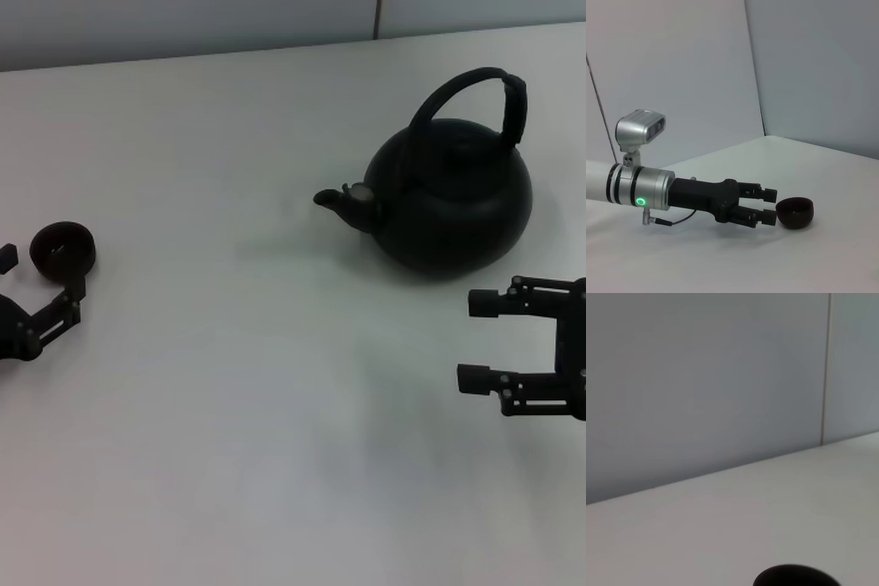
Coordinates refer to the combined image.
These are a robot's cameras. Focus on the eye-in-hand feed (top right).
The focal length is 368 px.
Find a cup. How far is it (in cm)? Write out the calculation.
Pixel: (794, 211)
Edges: (776, 213), (813, 213)
Apparent span = 813 − 776 = 37 px
True span ≈ 4.8 cm
Distance from the camera = focal length × true span ÷ apparent span = 368 × 4.8 ÷ 37 = 47.7 cm
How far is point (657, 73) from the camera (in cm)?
86.9
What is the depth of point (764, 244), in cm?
48.3
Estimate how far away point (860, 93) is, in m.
0.71
